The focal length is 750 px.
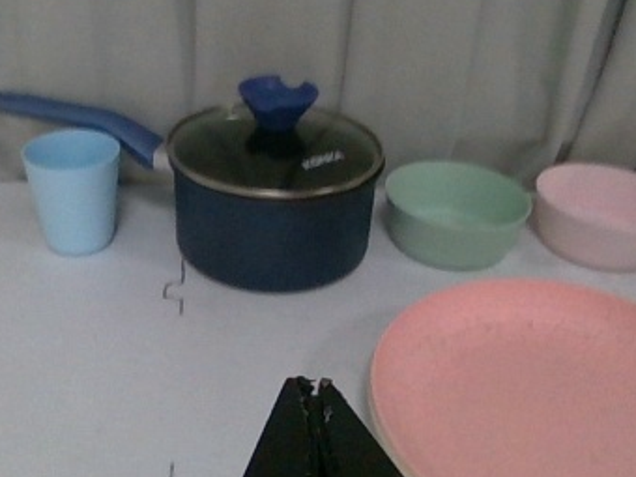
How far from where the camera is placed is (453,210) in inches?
27.01

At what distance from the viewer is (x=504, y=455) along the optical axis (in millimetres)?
442

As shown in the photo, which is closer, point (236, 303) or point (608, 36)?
point (236, 303)

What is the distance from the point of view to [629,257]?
0.628 metres

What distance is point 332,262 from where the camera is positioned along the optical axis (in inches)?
22.45

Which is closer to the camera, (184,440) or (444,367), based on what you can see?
(184,440)

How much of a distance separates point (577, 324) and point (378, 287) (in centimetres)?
14.2

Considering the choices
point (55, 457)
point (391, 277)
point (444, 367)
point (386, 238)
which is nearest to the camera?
point (55, 457)

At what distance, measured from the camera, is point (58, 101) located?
0.611 m

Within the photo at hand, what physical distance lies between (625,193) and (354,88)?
0.262m

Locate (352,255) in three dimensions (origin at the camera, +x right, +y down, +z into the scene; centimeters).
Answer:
(2.6, 1.3, 58.7)

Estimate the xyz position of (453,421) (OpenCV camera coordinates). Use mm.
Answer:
(80, 109, 461)

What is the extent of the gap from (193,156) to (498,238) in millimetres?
245

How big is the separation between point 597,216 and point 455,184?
13.2 centimetres

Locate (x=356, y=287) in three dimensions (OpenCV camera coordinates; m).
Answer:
(0.028, 0.037, 0.586)

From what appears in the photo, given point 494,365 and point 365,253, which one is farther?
point 365,253

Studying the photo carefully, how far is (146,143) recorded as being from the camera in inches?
23.73

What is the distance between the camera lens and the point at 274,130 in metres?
0.569

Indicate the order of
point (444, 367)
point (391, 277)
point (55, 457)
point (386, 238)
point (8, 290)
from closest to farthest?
point (55, 457)
point (444, 367)
point (8, 290)
point (391, 277)
point (386, 238)

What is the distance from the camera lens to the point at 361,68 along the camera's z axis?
0.630 m

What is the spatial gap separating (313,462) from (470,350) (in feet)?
1.480

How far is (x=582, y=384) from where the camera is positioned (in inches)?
19.77

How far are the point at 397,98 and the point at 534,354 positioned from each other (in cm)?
24.8
